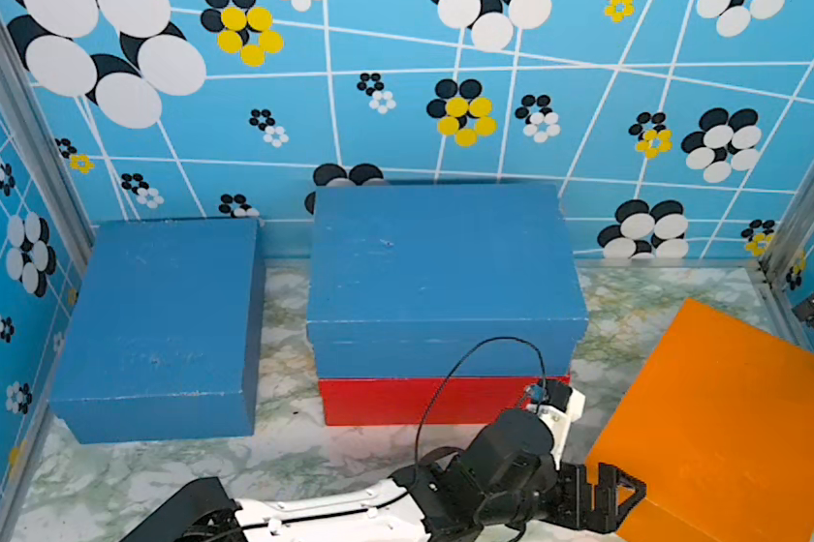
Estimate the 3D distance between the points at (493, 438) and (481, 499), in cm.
5.8
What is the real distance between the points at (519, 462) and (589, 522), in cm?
13.3
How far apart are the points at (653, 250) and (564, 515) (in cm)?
70.1
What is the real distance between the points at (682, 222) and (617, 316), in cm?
21.0
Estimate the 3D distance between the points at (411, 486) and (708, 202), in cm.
82.2
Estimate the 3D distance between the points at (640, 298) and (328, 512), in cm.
80.3
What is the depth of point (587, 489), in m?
0.711
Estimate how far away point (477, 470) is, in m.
0.639
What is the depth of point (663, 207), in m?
1.181
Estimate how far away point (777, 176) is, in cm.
112.6
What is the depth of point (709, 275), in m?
1.210
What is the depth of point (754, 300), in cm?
118.2
